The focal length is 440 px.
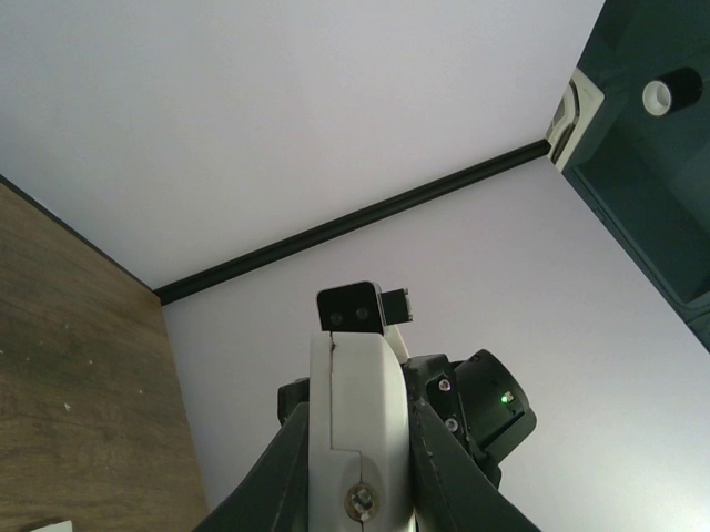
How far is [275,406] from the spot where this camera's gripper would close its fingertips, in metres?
0.772

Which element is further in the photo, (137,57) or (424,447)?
(137,57)

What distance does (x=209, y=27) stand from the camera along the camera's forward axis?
1.666ft

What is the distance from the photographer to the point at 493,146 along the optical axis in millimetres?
965

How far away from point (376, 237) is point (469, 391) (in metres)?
0.660

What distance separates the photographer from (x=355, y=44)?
61.0 centimetres

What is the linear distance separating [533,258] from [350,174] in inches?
16.83

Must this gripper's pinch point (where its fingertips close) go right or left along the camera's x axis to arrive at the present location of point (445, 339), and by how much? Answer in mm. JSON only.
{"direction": "right", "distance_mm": 169}

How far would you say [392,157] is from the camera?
86.1cm

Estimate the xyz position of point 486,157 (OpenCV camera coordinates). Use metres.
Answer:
(0.291, -0.257, 0.994)

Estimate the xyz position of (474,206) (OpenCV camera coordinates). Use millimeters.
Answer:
(260, -143, 985)

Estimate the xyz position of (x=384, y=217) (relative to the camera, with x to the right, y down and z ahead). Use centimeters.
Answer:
(5.6, -11.7, 98.3)

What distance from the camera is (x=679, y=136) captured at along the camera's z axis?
9.109 feet

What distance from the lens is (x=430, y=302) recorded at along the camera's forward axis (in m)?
0.895

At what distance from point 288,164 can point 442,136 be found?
0.318m

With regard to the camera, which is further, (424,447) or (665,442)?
(665,442)

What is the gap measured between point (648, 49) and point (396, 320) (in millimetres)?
3108

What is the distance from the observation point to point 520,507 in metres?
0.730

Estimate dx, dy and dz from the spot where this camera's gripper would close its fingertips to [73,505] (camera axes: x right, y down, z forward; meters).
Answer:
(-0.282, 0.198, 0.327)

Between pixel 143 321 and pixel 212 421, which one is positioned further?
pixel 212 421

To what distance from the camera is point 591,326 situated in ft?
2.804

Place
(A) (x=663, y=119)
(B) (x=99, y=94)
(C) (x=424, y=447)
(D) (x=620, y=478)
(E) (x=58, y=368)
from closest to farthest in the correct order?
1. (C) (x=424, y=447)
2. (E) (x=58, y=368)
3. (B) (x=99, y=94)
4. (D) (x=620, y=478)
5. (A) (x=663, y=119)

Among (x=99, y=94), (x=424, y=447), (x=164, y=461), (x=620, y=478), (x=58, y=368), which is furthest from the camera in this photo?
(x=620, y=478)

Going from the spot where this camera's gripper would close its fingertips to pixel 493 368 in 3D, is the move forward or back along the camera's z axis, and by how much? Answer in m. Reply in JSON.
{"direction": "forward", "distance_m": 0.237}

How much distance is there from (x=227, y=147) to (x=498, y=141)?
592 mm

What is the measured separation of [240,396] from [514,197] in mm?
727

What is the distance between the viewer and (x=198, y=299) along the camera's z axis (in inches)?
36.20
